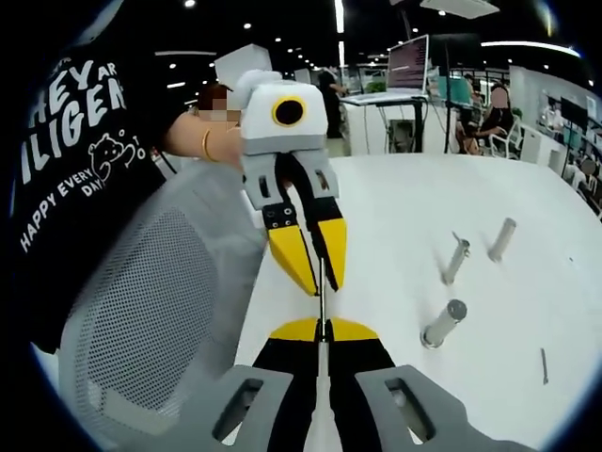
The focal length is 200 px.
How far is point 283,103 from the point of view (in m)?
0.13

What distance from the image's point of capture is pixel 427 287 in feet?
0.65

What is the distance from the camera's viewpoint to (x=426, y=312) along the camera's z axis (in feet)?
0.58

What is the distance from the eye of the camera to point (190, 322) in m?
0.20

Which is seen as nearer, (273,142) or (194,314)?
(273,142)

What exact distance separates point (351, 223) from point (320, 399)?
25.0 centimetres

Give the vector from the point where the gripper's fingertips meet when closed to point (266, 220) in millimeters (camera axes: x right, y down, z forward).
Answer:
(-35, -68, 4)

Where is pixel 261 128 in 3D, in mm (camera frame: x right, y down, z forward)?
(-43, -81, 142)

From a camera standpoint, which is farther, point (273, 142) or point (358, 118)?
point (358, 118)

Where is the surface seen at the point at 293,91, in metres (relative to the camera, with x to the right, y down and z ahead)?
(-0.016, -0.104, 0.124)

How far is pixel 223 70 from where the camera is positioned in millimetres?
2616

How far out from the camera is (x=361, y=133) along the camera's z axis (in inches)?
72.34

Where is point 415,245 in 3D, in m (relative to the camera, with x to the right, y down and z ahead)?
(0.141, 0.022, 0.252)

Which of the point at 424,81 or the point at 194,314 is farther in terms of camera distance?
the point at 424,81

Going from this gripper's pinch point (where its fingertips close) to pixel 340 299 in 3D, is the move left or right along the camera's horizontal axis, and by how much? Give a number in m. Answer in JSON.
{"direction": "right", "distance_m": 0.026}

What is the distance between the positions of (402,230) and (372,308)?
5.41 inches

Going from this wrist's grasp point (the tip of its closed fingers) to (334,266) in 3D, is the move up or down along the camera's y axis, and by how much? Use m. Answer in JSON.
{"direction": "up", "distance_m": 0.038}

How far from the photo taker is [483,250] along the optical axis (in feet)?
0.70

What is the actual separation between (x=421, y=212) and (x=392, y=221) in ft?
0.20

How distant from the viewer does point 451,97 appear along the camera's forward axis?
1114 mm

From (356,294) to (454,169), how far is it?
1.441ft

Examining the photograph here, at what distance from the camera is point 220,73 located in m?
2.65

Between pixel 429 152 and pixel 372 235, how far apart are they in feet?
6.82

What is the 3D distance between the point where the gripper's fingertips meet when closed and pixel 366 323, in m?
0.08

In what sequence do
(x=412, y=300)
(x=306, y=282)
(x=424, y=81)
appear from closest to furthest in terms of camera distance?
(x=306, y=282), (x=412, y=300), (x=424, y=81)

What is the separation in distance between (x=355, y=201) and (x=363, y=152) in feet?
6.06

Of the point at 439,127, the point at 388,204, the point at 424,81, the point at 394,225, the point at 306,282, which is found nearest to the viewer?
the point at 306,282
